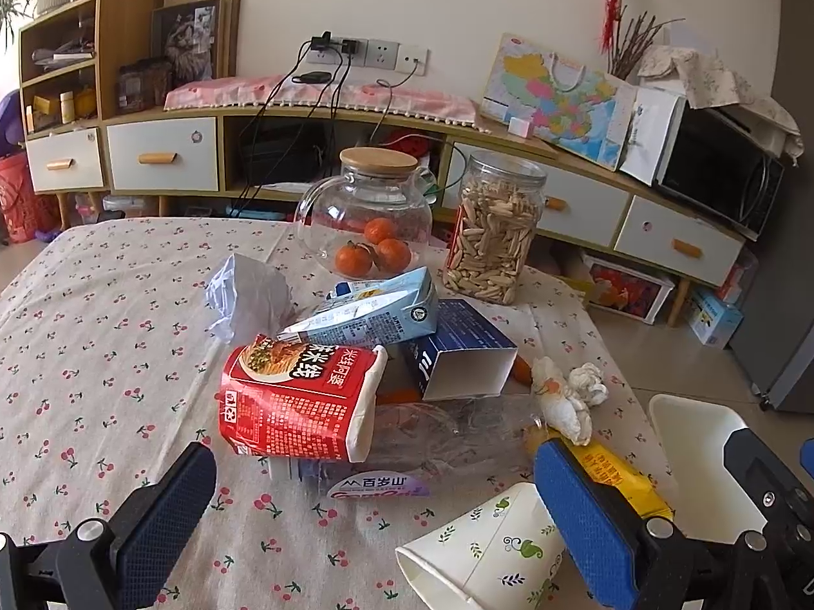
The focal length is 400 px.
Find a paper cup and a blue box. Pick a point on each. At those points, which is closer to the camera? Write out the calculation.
Paper cup: at (481, 571), depth ≈ 16.1 cm
Blue box: at (467, 359), depth ≈ 25.7 cm
Depths: 16.1 < 25.7
Closer: paper cup
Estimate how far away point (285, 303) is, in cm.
31.7
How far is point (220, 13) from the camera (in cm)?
81.1
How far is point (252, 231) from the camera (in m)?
0.484
